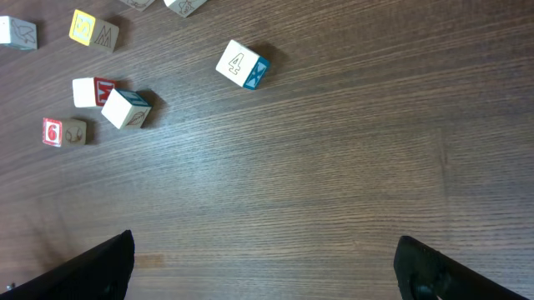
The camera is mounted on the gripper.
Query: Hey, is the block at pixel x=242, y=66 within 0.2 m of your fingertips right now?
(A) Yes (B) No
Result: A
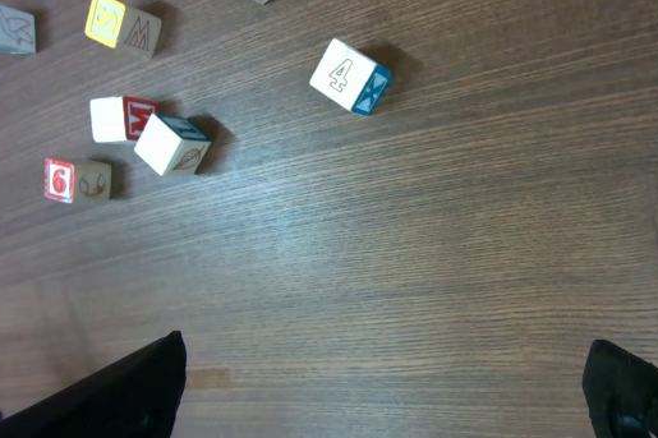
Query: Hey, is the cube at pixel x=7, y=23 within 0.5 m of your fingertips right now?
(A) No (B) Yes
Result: B
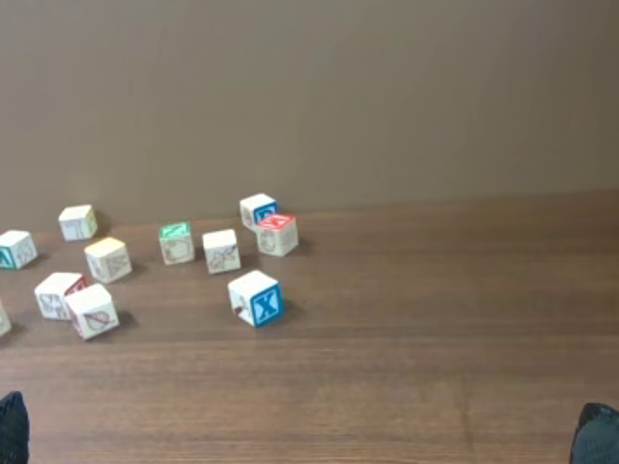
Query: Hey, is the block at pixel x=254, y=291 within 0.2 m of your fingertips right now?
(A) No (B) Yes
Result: A
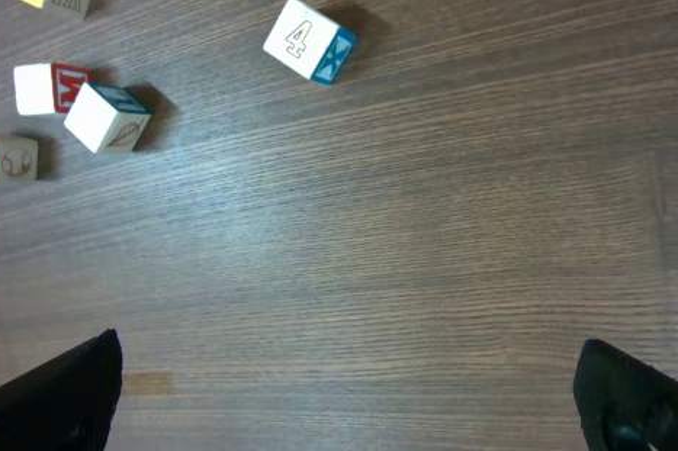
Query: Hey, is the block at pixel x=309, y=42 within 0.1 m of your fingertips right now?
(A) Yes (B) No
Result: B
